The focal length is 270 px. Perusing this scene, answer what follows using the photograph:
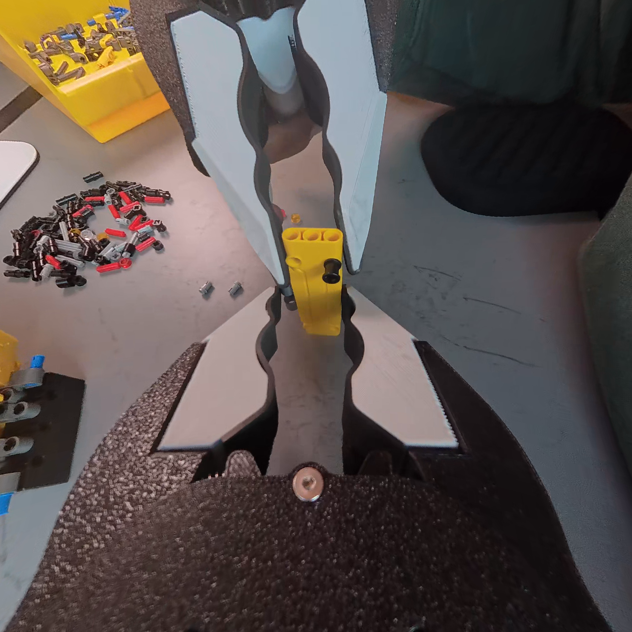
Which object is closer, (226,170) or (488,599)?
(488,599)

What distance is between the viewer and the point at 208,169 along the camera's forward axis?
0.342ft

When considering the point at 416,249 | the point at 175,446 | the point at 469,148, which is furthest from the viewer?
the point at 469,148

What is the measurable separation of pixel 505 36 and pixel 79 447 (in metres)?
0.366

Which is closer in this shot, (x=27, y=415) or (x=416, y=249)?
(x=27, y=415)

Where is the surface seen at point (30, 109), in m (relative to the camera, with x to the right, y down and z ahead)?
(-0.323, -0.233, 0.299)

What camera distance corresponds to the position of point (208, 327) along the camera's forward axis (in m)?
0.184

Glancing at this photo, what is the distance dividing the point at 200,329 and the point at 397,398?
0.491 feet

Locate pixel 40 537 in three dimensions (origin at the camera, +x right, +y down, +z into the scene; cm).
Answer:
(-14.0, 11.3, 13.5)

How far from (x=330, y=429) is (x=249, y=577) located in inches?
4.65

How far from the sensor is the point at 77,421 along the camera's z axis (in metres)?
0.156

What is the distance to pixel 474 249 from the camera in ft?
0.678

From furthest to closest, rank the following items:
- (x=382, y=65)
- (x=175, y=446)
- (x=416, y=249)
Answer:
(x=416, y=249)
(x=382, y=65)
(x=175, y=446)

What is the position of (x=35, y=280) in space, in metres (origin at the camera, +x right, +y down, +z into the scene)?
(-0.211, -0.027, 0.200)

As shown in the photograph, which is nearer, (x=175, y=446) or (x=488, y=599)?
(x=488, y=599)

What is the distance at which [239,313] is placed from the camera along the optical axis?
111mm

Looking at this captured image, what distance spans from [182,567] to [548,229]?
0.952 ft

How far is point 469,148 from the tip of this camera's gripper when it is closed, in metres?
0.200

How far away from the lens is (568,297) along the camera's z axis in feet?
0.613

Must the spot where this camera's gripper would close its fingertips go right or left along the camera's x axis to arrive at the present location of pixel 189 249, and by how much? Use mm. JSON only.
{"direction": "left", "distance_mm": 101}

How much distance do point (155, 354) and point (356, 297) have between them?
5.54 inches

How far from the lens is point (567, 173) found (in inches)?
8.28

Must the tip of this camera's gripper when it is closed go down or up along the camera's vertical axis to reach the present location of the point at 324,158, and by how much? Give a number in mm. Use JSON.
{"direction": "up", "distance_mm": 50}

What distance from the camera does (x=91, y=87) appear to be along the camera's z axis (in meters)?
0.226

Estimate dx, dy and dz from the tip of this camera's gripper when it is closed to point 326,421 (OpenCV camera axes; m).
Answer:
(0.006, 0.077, 0.004)

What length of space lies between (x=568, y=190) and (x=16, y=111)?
559 mm

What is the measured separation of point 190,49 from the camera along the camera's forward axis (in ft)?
0.316
